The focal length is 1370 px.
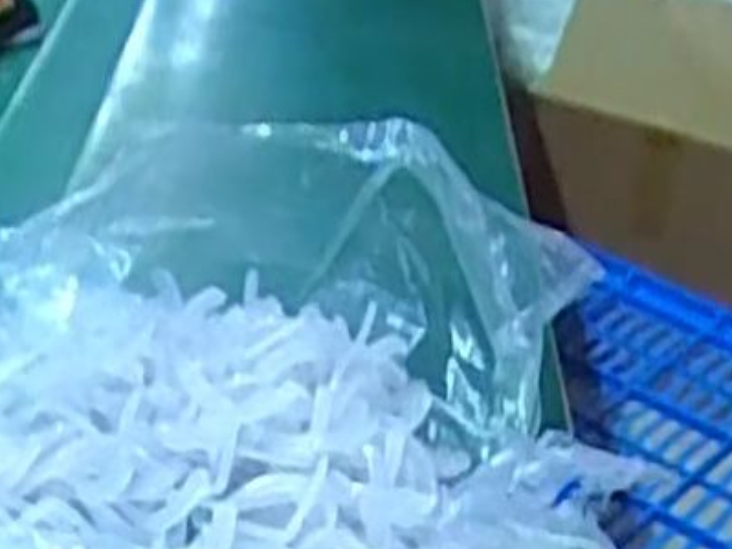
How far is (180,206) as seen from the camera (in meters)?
0.61

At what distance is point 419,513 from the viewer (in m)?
0.50

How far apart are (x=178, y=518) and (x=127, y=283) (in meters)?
0.15

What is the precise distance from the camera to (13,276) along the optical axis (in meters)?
0.61

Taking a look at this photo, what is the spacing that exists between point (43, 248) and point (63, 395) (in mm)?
94

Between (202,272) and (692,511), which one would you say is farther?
(692,511)

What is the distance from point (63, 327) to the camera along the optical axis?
58.9 centimetres

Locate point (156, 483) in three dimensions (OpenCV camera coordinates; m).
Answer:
(-0.079, 0.079, 0.518)

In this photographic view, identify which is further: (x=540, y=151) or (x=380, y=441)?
(x=540, y=151)

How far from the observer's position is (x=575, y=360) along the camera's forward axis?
3.829 ft

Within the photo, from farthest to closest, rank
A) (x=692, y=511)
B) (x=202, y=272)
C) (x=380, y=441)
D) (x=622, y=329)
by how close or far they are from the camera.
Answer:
(x=622, y=329), (x=692, y=511), (x=202, y=272), (x=380, y=441)

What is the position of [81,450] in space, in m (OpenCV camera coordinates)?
(-0.108, 0.067, 0.522)

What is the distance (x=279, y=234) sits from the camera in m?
0.62

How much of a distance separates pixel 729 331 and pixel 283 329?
2.263 ft

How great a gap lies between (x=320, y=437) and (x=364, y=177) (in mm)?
121

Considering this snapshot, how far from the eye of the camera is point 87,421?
1.767 feet

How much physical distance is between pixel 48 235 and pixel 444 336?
0.603 feet

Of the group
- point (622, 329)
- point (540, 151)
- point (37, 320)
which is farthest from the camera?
point (540, 151)

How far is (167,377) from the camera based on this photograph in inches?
22.20

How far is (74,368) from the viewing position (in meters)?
0.57

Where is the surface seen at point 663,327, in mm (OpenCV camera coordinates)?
(260, 47, 1197)

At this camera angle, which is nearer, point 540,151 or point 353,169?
point 353,169

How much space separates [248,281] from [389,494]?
0.18 metres
